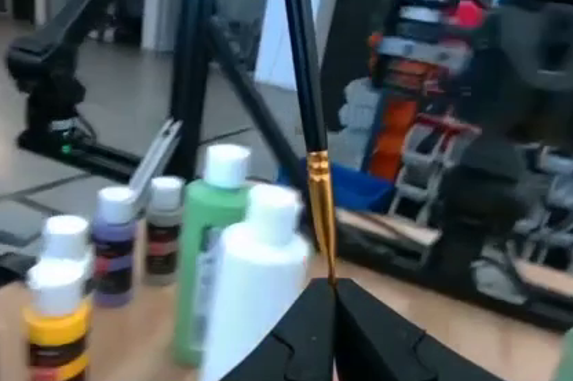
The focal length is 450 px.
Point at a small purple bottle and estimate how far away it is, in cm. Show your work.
Pixel: (113, 229)
Opposite edges: (114, 187), (114, 307)
Size in pixels = 307 - 187 = 120 px
Physical size ≈ 10.3 cm
Depth = focal length * physical size / size in pixels = 450 * 10.3 / 120 = 38.6 cm
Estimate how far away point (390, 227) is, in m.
0.643
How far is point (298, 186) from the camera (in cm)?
53.0
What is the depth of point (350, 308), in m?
0.085
